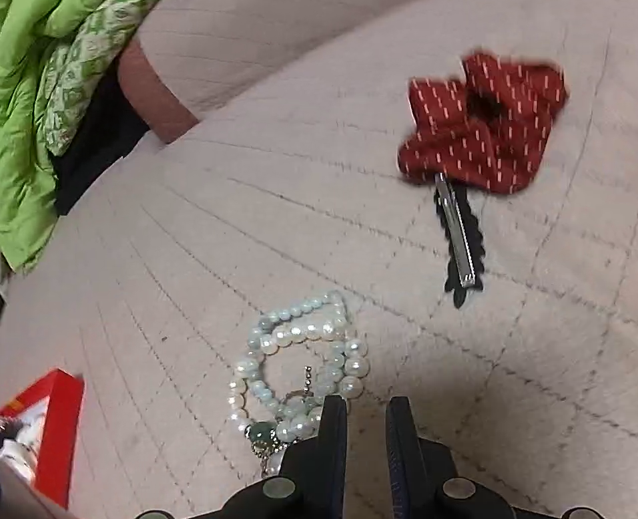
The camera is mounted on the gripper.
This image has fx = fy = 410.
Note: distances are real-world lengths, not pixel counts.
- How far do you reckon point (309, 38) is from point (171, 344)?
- Around 400 mm
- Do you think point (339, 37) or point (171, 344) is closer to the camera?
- Point (171, 344)
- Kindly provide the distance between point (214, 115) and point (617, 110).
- Around 459 mm
